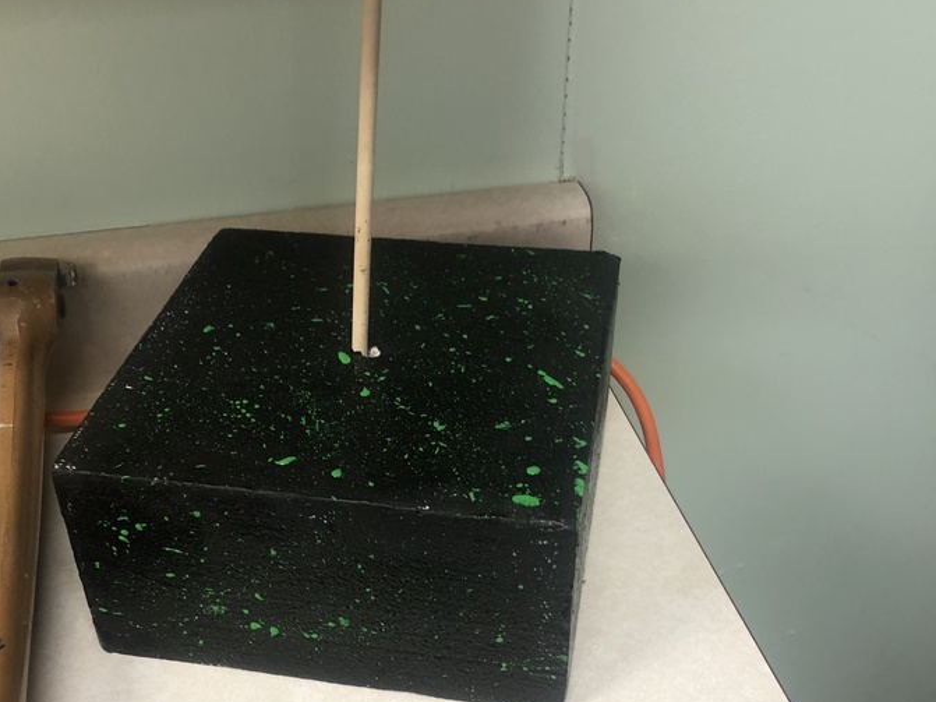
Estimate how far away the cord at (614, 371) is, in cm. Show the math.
Edges: (48, 415), (664, 463)
Actual size ≈ 36.1 cm
Size in pixels = √((664 - 48)² + (463 - 415)²) = 618 px
Focal length ≈ 1150 px
Depth = focal length × actual size / size in pixels = 1150 × 36.1 / 618 = 67.2 cm
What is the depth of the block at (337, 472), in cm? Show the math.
Edges: (53, 465), (599, 461)
Actual size ≈ 25.0 cm
Size in pixels = √((599 - 53)² + (465 - 461)²) = 546 px
Depth = focal length × actual size / size in pixels = 1150 × 25.0 / 546 = 52.7 cm
